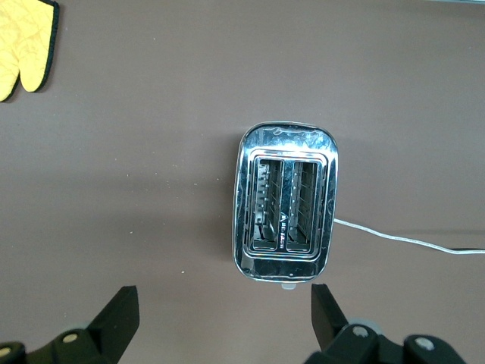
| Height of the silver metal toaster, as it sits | 0.18 metres |
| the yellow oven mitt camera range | 0.57 metres |
